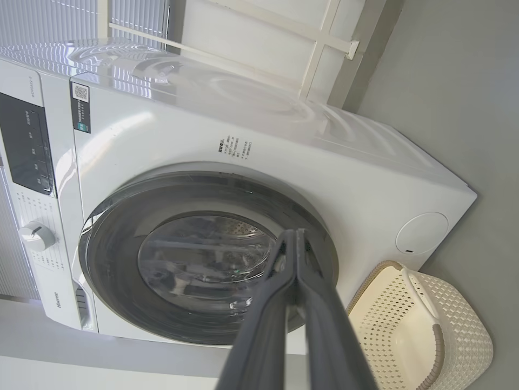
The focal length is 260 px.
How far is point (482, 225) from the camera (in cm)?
46.8
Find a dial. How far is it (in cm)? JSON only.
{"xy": [38, 235], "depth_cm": 43.7}
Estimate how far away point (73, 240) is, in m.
0.457
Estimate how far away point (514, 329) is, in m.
0.380
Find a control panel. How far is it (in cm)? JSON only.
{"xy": [23, 140], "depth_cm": 36.5}
